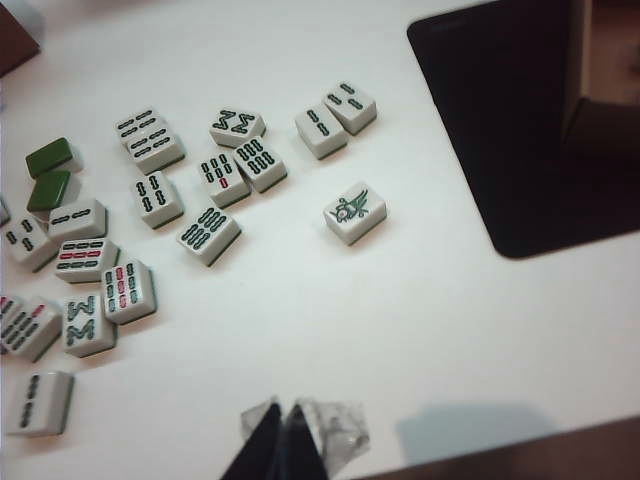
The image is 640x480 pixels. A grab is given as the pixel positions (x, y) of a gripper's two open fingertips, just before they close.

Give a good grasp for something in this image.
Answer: [[123, 238], [136, 325]]

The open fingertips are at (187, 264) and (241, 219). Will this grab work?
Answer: Yes

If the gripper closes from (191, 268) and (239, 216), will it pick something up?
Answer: Yes

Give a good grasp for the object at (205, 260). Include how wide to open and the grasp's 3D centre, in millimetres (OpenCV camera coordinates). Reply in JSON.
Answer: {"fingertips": [[185, 219], [240, 259]], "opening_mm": 72, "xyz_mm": [-102, -2, 397]}

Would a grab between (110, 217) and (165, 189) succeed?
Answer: No

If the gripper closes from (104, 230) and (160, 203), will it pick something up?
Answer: No

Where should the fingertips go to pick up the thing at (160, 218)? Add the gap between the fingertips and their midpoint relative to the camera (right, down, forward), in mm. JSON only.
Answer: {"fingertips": [[133, 217], [188, 188]], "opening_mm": 56, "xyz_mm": [-157, -36, 427]}

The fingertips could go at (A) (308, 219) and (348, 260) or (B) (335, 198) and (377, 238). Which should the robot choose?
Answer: B

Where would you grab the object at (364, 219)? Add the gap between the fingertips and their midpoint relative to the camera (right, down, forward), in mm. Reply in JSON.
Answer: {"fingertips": [[304, 224], [409, 213]], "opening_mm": 89, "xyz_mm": [23, -19, 381]}

